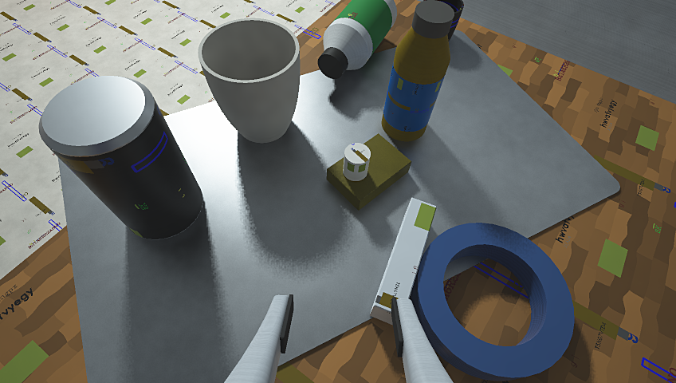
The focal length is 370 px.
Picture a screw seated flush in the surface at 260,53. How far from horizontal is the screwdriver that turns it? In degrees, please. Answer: About 5°
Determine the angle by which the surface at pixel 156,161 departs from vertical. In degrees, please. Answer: About 0°
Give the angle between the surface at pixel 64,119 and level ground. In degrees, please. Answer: About 0°
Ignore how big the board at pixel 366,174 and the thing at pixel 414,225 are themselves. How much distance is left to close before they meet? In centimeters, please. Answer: About 3 cm
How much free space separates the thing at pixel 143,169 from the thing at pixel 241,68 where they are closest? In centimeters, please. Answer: About 5 cm
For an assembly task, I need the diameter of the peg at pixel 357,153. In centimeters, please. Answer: About 2 cm
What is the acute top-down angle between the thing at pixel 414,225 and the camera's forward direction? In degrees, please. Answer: About 18°
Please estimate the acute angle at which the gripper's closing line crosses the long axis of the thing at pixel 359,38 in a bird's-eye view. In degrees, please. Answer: About 65°
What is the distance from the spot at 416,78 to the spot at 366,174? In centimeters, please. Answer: About 9 cm
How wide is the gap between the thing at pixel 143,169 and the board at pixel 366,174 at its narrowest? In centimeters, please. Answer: About 11 cm
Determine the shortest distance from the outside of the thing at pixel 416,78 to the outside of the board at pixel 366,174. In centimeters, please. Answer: About 2 cm
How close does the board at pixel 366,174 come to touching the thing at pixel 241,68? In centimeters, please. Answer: About 6 cm
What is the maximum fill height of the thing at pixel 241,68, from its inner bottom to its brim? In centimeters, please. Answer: About 8 cm
